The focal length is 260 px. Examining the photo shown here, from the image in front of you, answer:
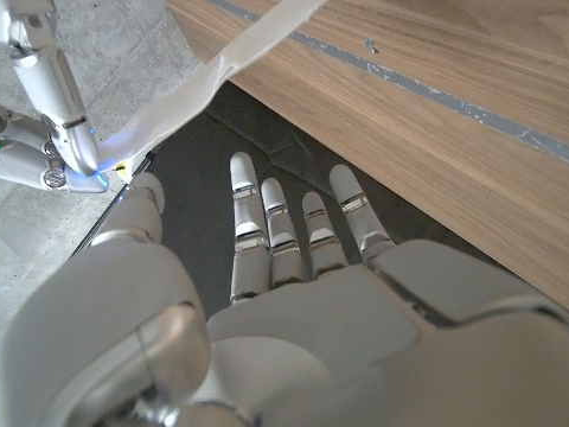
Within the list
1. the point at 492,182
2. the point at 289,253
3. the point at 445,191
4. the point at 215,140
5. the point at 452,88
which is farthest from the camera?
the point at 215,140

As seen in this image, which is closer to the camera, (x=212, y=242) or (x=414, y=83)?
(x=414, y=83)

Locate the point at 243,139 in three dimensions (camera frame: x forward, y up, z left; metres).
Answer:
(0.737, 0.191, 0.120)

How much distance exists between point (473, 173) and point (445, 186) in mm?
62

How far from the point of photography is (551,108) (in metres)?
0.271

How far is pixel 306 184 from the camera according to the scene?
639mm

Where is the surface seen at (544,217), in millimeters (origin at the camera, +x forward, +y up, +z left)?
(366, -5, -308)

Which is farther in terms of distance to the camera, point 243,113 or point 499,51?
point 243,113

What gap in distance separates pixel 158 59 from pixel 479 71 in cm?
78.4

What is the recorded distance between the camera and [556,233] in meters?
0.371

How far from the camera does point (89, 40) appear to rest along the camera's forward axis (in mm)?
603

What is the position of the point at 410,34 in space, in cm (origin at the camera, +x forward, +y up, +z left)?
(30.5, 17.2, -12.9)

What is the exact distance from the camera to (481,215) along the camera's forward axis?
443 millimetres

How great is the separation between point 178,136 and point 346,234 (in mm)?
591

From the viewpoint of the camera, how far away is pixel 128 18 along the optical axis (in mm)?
642

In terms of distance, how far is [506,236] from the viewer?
44.0cm

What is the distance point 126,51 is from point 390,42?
0.691 meters

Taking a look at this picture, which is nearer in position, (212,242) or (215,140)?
(212,242)

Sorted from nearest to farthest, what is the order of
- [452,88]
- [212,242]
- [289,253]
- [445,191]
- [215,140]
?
[289,253]
[452,88]
[445,191]
[212,242]
[215,140]

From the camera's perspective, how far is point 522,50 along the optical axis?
25.2 centimetres

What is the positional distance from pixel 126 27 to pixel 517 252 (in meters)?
0.930

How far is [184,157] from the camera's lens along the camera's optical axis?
77.8 cm

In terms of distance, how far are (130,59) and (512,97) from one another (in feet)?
2.679
